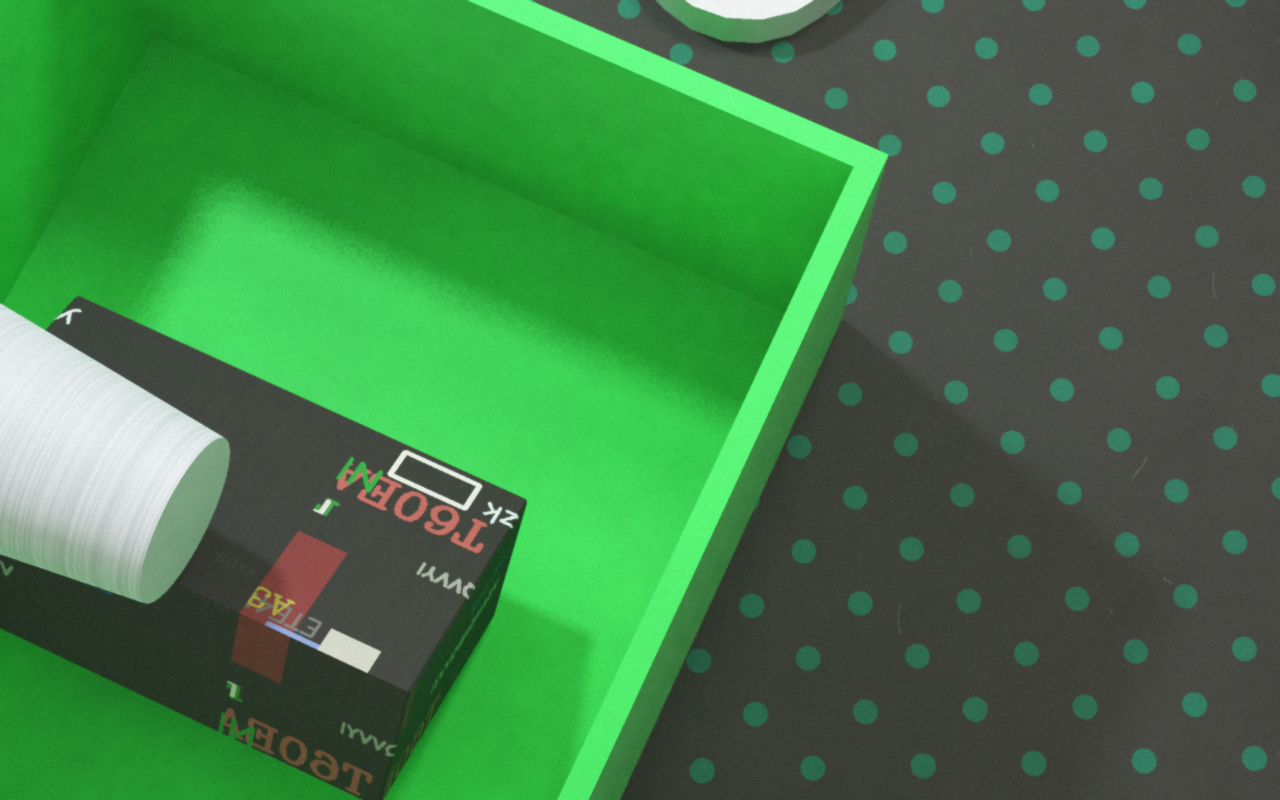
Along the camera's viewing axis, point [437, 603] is seventy-nine centimetres out.
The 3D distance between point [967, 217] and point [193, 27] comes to thirty-one centimetres.
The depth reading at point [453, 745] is eighty-seven centimetres.
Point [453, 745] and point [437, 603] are ten centimetres apart.
